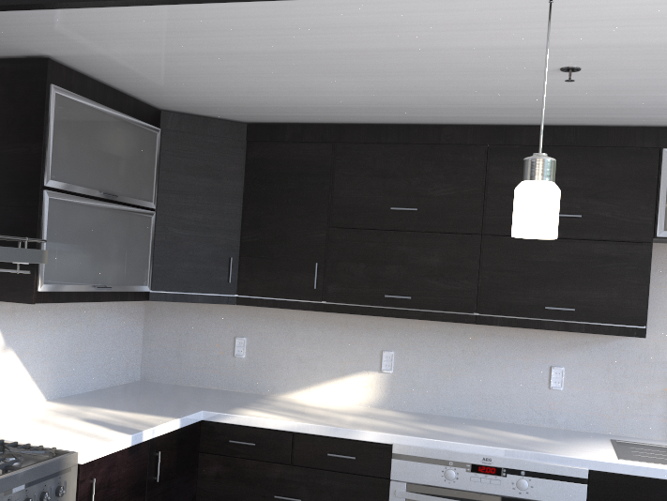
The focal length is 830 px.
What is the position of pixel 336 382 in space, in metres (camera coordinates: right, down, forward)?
(0.01, 0.69, 4.32)

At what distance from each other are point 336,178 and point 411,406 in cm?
121

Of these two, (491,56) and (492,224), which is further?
(492,224)

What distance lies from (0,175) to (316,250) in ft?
5.06

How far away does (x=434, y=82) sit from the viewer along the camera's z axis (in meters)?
3.12

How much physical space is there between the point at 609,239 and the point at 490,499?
1.24 metres

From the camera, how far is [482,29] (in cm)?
246

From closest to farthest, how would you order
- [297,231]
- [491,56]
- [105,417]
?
1. [491,56]
2. [105,417]
3. [297,231]

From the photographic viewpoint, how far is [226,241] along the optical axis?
13.4 feet

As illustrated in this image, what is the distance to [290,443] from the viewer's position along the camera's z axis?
367 cm

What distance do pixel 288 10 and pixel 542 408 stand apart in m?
2.49

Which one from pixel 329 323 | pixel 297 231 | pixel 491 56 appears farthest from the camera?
pixel 329 323

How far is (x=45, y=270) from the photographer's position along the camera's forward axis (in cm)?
306

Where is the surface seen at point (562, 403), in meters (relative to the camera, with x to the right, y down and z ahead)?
(1.10, 0.74, 4.04)

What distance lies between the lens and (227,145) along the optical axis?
4.09 metres

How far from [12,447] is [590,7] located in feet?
7.51

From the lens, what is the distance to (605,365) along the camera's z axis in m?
4.00

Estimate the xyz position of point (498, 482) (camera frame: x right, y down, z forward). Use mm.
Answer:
(674, 950, 3412)

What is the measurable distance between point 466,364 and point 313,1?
92.8 inches

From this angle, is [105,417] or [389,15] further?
[105,417]

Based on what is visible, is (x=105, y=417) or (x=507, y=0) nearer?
(x=507, y=0)

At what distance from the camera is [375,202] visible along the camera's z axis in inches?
156

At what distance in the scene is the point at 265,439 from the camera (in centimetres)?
370
